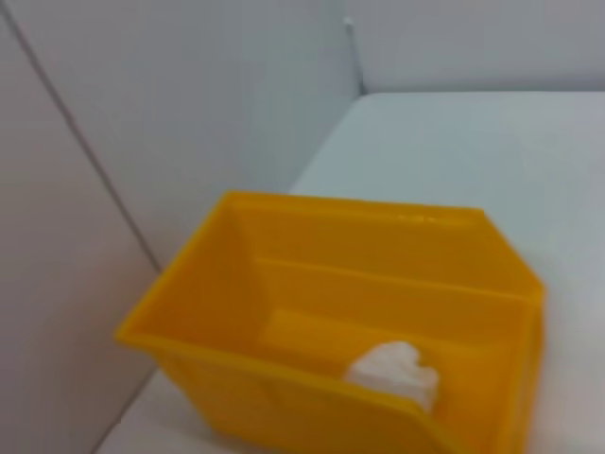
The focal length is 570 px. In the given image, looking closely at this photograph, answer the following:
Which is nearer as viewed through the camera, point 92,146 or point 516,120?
point 92,146

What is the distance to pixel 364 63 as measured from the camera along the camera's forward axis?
0.700 metres

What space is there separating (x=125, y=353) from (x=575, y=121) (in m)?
0.469

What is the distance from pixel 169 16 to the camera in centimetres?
43.9

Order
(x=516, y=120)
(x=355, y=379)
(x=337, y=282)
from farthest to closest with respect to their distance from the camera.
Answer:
(x=516, y=120) → (x=337, y=282) → (x=355, y=379)

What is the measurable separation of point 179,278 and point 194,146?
0.148m

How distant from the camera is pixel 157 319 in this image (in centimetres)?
35.5

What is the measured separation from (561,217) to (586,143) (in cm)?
10.6

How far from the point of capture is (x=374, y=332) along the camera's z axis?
436 mm

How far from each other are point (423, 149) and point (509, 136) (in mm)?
84

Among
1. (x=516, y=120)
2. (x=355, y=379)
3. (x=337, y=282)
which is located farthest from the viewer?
(x=516, y=120)

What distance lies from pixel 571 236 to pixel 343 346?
0.202 metres

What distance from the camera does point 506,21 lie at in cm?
60.4

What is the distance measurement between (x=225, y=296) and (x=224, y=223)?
5.3cm

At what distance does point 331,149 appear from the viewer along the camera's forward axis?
0.650m

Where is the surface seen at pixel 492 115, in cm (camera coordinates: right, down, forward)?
(20.8, -12.0, 61.5)

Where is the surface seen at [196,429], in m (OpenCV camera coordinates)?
(-0.072, 0.144, 0.417)

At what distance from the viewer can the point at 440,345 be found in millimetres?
413

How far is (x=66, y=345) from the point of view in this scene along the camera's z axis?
397mm

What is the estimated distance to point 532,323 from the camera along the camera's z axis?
0.343 metres

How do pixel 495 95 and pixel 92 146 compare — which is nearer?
pixel 92 146

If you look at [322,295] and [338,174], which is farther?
[338,174]

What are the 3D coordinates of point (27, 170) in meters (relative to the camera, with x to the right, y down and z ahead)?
(-0.165, -0.036, 0.357)
